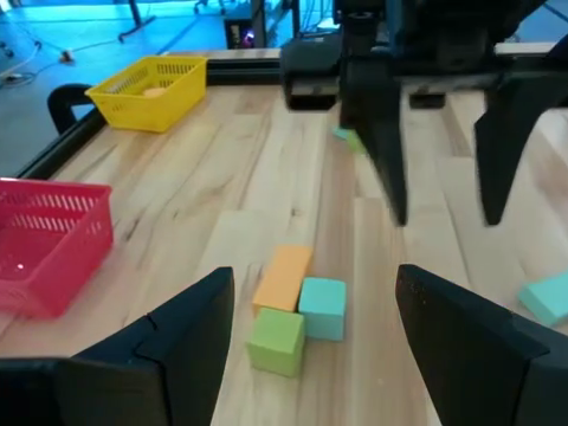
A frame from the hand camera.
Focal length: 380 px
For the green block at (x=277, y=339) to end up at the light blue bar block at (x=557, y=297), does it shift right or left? right
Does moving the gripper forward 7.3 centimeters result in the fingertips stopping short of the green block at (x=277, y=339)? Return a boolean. true
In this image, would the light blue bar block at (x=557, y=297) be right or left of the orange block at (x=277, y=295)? right
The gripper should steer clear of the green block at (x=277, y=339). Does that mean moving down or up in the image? up
